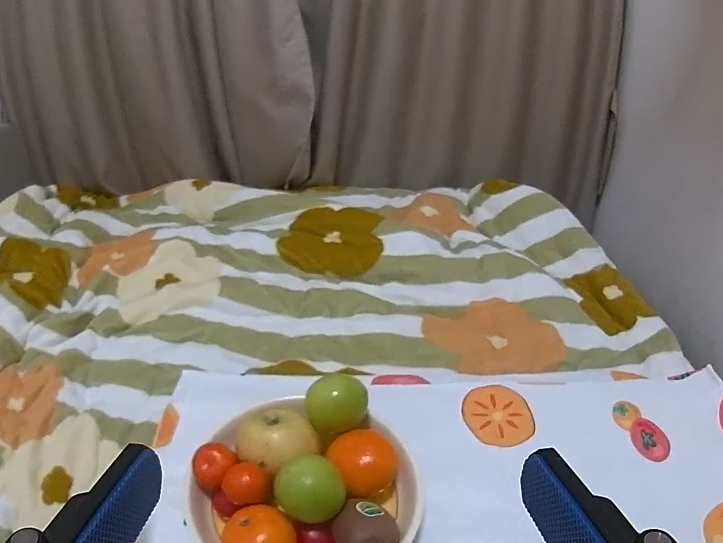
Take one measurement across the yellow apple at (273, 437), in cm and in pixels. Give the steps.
Real size ≈ 6.6 cm
Endpoints: (239, 457), (307, 419)
Apparent size = √((307 - 239)² + (457 - 419)²) = 78 px
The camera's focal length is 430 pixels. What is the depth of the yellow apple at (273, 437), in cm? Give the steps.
Depth = focal length · real size / apparent size = 430 · 6.6 / 78 = 36.4 cm
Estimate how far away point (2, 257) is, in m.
0.860
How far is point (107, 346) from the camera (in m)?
0.791
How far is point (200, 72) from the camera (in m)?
1.104
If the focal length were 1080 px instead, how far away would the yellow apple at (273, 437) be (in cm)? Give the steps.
Depth = focal length · real size / apparent size = 1080 · 6.6 / 78 = 91.4 cm
